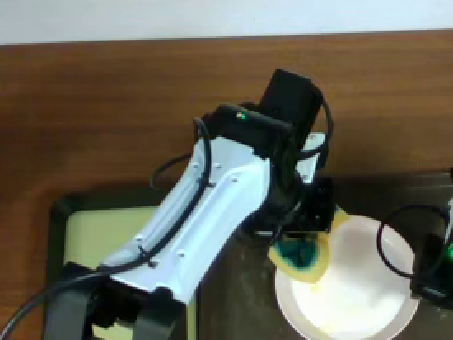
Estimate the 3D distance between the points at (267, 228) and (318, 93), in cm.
15.9
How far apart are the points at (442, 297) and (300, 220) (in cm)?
18.6
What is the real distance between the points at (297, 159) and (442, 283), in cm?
24.7
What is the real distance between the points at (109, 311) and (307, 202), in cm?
30.7
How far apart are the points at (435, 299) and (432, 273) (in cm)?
3.6
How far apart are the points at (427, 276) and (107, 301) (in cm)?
40.7
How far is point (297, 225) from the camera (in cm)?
81.1
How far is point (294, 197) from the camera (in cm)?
76.6
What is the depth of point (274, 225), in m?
0.815
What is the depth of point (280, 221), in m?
0.797
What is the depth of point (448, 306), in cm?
87.0
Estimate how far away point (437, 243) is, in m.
0.860
